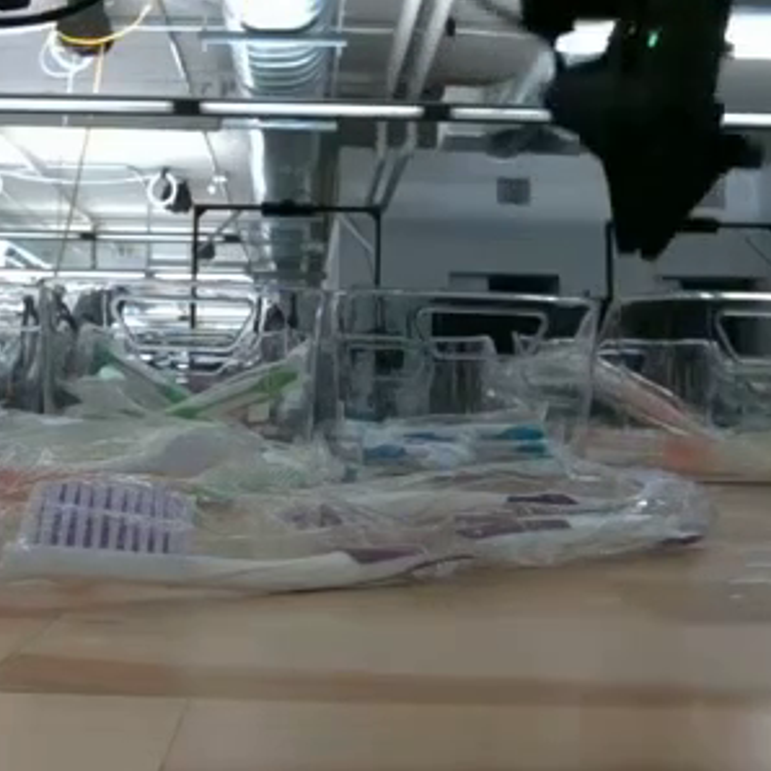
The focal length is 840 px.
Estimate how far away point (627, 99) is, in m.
0.476
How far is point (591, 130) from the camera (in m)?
0.612
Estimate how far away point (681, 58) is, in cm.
52.3
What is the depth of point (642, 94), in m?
0.483
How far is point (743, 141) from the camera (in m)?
0.564
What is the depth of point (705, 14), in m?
0.521
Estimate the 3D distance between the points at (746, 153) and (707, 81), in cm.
6.9
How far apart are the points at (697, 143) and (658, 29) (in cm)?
8.9
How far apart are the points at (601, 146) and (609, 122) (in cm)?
1.5
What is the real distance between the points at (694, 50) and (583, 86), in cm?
8.9
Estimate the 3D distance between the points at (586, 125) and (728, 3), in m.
0.113
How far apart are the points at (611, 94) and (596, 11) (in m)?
0.122
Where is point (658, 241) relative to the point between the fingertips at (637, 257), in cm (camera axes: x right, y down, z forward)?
1.4, -1.0, 0.1
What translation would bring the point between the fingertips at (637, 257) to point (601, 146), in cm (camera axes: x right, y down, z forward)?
-3.3, -6.8, -2.5
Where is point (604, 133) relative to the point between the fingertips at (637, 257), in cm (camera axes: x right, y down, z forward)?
-3.2, -7.6, -2.6
